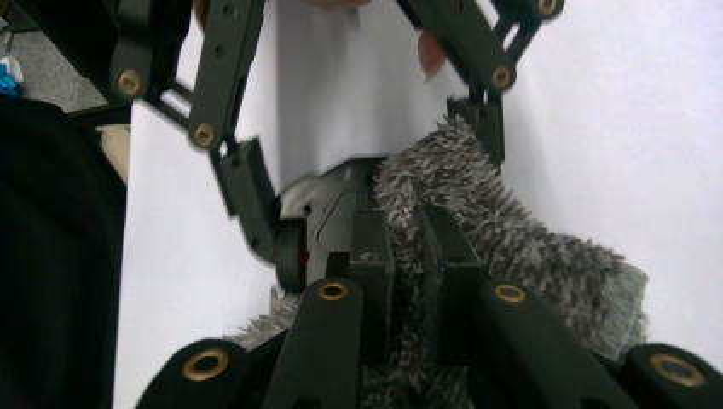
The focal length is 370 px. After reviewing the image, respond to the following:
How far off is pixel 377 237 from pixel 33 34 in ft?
4.814

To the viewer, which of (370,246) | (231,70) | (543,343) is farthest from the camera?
(231,70)

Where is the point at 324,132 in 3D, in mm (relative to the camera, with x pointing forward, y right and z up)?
(168, -16, 33)

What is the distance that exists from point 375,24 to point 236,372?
17.5 cm

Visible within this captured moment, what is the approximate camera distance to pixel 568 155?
0.522 ft

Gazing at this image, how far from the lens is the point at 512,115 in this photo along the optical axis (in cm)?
16.6

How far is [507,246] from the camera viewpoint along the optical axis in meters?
0.078

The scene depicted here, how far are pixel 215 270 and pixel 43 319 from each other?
0.133 meters

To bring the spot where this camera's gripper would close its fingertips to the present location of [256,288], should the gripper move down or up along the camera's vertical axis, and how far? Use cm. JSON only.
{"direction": "down", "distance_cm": 2.8}

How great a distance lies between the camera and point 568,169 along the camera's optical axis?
157 mm

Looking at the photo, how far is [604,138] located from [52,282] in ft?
0.985

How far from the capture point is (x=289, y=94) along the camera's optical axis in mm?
175

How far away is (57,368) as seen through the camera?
20.1cm

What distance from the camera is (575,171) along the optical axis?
0.157m

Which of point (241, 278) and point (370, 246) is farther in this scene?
point (241, 278)

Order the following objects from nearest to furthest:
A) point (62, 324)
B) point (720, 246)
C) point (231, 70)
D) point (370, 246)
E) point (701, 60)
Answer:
1. point (370, 246)
2. point (231, 70)
3. point (720, 246)
4. point (701, 60)
5. point (62, 324)

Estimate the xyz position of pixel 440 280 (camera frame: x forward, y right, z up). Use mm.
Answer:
(66, 14, -13)

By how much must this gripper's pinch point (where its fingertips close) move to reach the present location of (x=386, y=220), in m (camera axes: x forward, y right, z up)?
(-0.028, -0.003, 0.003)

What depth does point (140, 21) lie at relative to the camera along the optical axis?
0.093 m

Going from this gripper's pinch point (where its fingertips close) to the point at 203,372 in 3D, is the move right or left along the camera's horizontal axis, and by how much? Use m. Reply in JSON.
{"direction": "left", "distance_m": 0.031}

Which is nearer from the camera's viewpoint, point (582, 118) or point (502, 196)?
point (502, 196)

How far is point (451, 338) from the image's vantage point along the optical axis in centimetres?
6.9

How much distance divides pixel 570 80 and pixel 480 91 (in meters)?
0.083

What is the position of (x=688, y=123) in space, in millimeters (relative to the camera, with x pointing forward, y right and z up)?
(160, 142, 35)

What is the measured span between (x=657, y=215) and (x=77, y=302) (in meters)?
0.301

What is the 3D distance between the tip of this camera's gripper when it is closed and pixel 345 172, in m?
0.022
